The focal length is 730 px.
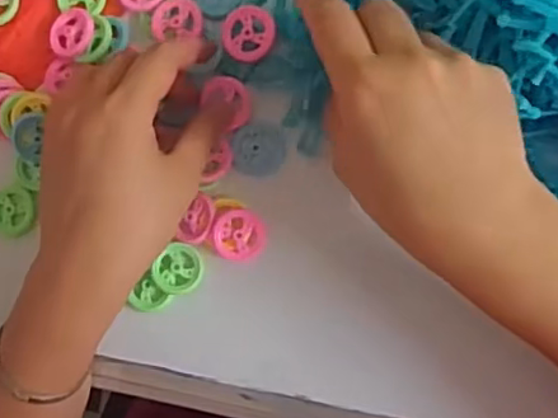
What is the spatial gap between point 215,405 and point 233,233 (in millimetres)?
99

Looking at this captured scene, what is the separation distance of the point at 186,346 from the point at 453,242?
0.166 meters

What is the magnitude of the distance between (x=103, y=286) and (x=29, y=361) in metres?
0.053

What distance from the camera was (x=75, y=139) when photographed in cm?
34.5

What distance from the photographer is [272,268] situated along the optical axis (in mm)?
408

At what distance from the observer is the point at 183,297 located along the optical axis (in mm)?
408

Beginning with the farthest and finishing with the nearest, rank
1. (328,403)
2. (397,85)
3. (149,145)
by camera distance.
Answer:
1. (328,403)
2. (149,145)
3. (397,85)

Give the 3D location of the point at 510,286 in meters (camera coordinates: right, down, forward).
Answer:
(0.096, 0.033, 0.320)

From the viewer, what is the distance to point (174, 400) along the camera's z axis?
0.413 m

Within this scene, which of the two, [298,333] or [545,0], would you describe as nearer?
[545,0]

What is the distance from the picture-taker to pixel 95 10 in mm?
426

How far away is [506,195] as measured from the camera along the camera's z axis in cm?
31.7

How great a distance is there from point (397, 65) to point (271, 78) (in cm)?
11.2

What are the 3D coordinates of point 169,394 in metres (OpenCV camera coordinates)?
(-0.063, 0.106, 0.412)

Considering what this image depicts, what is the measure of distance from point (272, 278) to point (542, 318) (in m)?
0.143

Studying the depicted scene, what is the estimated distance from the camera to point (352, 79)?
32.1 centimetres

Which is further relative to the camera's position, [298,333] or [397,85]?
[298,333]

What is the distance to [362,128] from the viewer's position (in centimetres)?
32.0

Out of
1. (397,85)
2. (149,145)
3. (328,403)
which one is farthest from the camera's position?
(328,403)

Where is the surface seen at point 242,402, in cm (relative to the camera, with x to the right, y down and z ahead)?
(-2.1, 10.9, 41.1)

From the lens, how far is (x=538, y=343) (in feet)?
1.065

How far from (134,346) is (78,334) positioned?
57mm

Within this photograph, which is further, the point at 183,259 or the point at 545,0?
the point at 183,259
